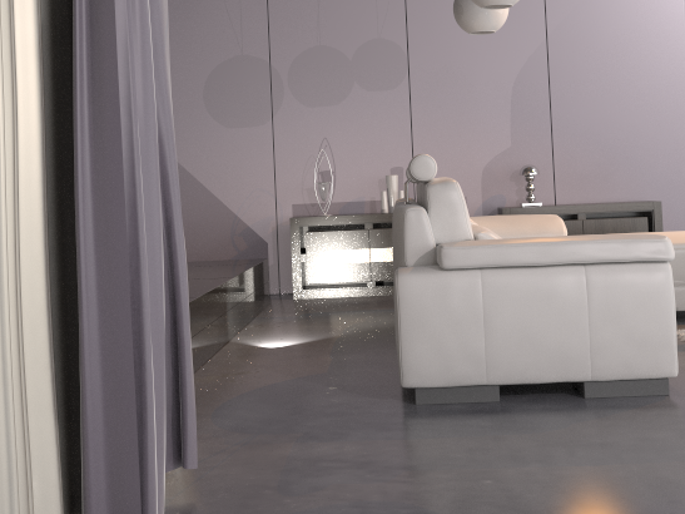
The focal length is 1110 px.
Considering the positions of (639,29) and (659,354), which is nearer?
(659,354)

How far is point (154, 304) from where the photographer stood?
243cm

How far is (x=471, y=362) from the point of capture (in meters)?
3.76

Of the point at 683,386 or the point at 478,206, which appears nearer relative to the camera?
the point at 683,386

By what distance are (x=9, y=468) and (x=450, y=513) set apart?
1008 mm

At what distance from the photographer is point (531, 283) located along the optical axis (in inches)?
147

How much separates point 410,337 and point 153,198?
1532 millimetres

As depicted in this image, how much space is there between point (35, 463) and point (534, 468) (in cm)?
129

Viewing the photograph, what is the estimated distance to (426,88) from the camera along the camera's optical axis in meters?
7.89

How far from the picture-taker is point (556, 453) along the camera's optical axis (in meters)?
3.06

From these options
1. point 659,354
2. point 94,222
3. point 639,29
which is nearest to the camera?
point 94,222

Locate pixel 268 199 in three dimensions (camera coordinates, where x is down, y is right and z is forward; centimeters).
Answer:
(-41, -53, 800)

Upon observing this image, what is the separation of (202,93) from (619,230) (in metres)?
3.09

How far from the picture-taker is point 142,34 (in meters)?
2.41

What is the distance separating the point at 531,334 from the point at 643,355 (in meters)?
0.38

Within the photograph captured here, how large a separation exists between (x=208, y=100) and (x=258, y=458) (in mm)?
5144

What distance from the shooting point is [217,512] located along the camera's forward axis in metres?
2.67

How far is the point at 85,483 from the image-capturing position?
2285 millimetres

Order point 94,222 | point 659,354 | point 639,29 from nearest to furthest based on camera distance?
point 94,222, point 659,354, point 639,29

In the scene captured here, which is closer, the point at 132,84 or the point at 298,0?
the point at 132,84

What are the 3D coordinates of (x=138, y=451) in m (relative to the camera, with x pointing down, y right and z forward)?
(0.40, -0.42, 2.35)

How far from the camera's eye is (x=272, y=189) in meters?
7.99

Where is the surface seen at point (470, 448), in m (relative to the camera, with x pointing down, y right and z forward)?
(0.53, 0.36, 3.17)
